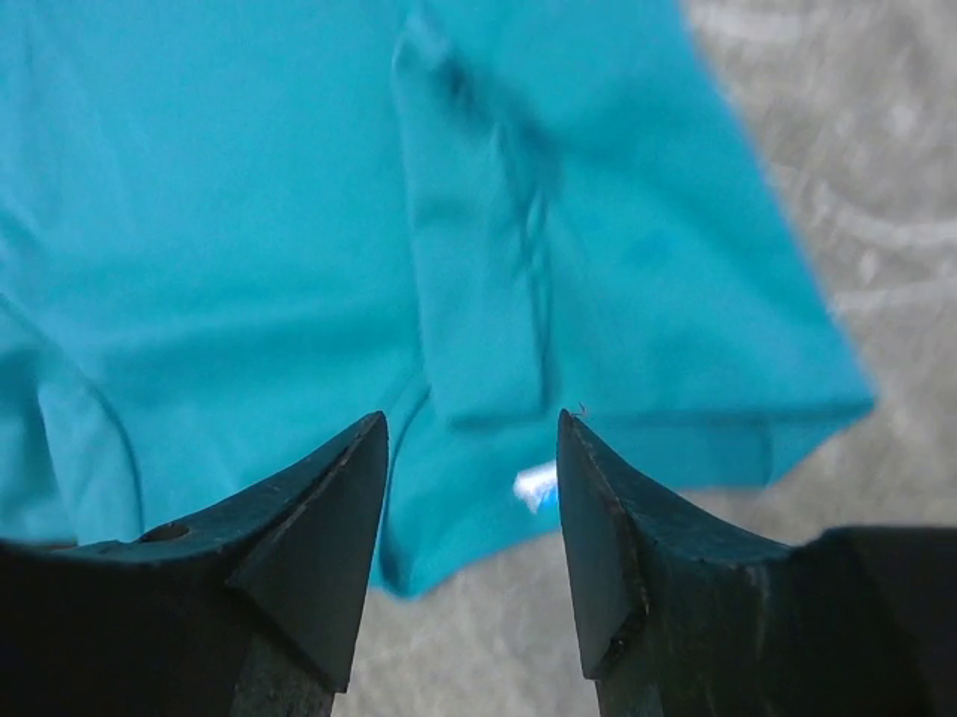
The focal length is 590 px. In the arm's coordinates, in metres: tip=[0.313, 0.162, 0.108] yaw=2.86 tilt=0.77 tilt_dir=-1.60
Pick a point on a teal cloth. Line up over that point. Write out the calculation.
Teal cloth: pixel (290, 217)
Going straight down, the gripper lands at: (533, 371)
Error right in the image ≈ -0.107 m
Error up in the image ≈ 0.064 m
Image right, in the arm's axes = (cos(yaw), sin(yaw)) = (cos(2.86), sin(2.86)) = (-0.961, 0.278)
Image up, in the arm's axes = (-sin(yaw), cos(yaw)) = (-0.278, -0.961)
Move = error right × image right + error up × image up = -0.107 × (-0.961, 0.278) + 0.064 × (-0.278, -0.961) = (0.085, -0.091) m
Goal = tip + move = (0.313, 0.162) + (0.085, -0.091) = (0.398, 0.071) m
Length of the move = √(0.085² + (-0.091)²) = 0.125 m
Lined up to begin with (within 0.02 m)? 0.125 ≥ 0.02, so no
